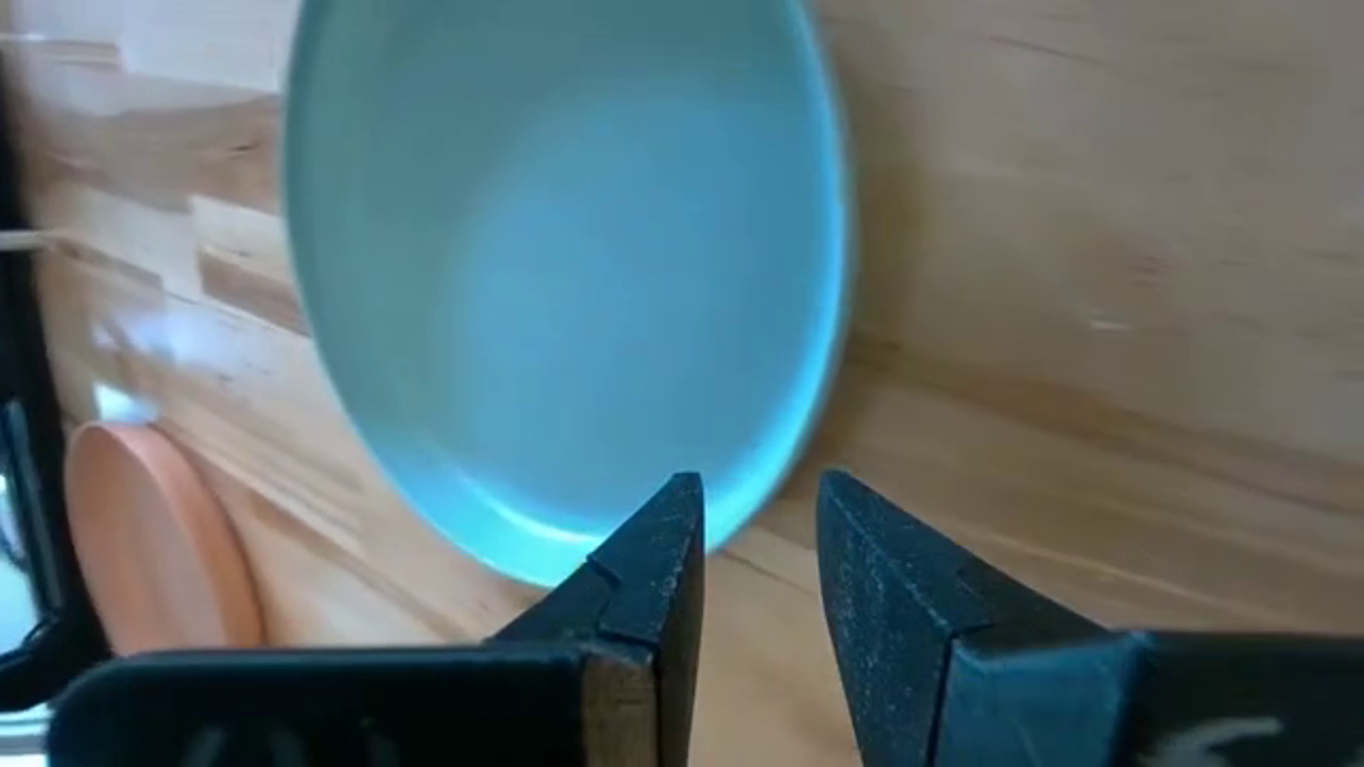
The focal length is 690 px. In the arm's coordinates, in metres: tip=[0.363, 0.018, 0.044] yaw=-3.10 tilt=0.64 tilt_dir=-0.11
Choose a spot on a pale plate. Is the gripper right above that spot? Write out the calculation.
Pale plate: at (565, 194)
Where the gripper would land: (883, 422)
Offset right in the picture ~ -0.087 m
Offset up in the picture ~ 0.048 m
Picture right, in the arm's axes = (cos(yaw), sin(yaw)) = (cos(-3.10), sin(-3.10)) = (-0.999, -0.042)
Picture up, in the arm's axes = (-sin(yaw), cos(yaw)) = (0.042, -0.999)
Move = offset right * picture right + offset up * picture up = -0.087 * (-0.999, -0.042) + 0.048 * (0.042, -0.999) = (0.089, -0.044) m
Goal = tip + move = (0.363, 0.018) + (0.089, -0.044) = (0.452, -0.026) m
Length of the move = sqrt(0.089**2 + (-0.044)**2) = 0.099 m
Lined up (within 0.02 m)? 0.099 >= 0.02, so no
